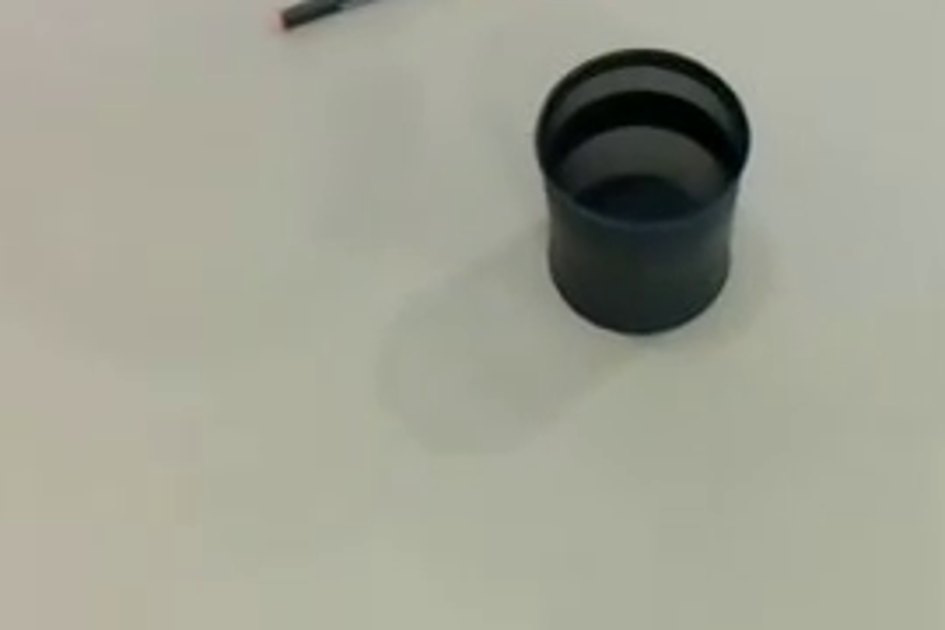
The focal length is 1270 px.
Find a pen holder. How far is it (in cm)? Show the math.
Location: (638, 138)
Edges: (611, 330), (657, 51)
Size in pixels = sqrt((657 - 611)^2 + (330 - 51)^2) = 283 px
Physical size ≈ 12.1 cm
Distance = focal length * physical size / size in pixels = 1270 * 12.1 / 283 = 54.3 cm
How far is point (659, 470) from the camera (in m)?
0.534
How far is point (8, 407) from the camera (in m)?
0.548
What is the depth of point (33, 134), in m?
0.604
